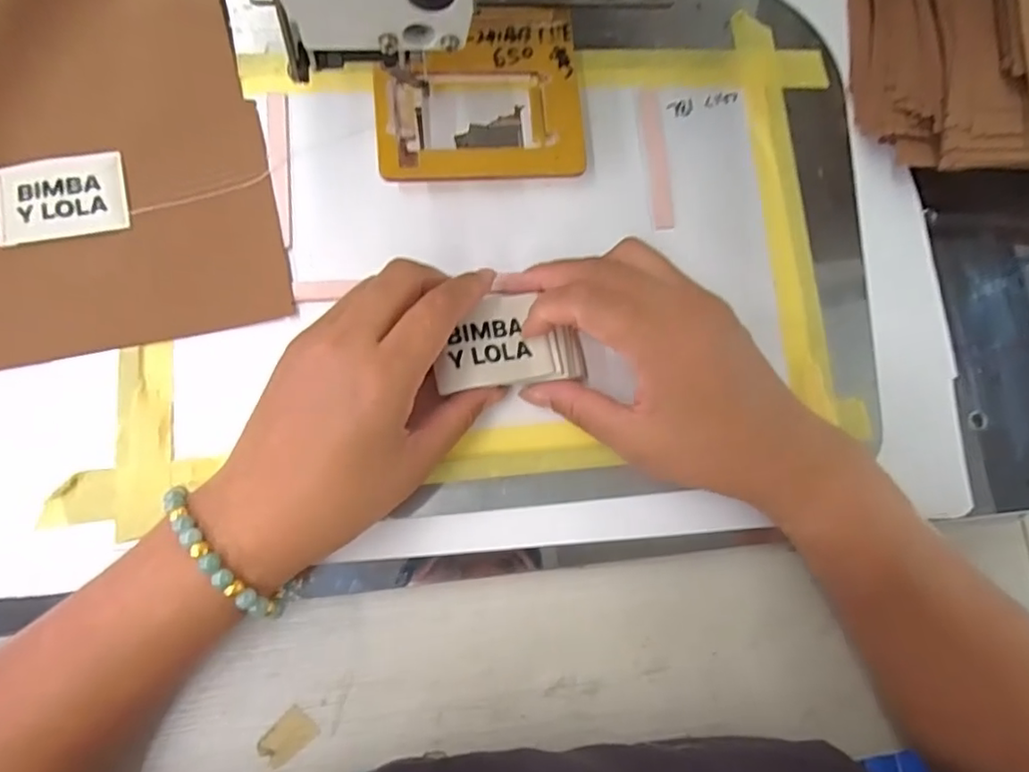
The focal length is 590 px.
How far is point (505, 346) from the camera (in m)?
0.280
